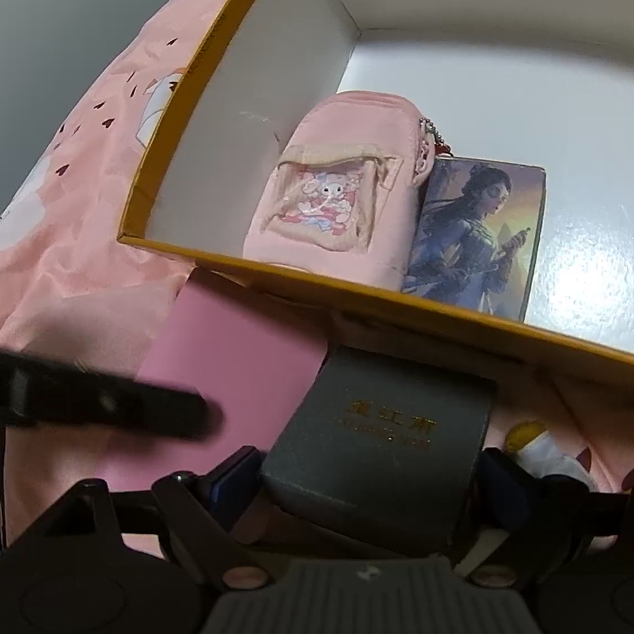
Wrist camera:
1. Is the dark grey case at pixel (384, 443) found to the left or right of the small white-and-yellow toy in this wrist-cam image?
left
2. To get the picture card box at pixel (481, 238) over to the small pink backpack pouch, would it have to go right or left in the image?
left
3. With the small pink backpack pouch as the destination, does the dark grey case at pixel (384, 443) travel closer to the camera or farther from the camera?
farther
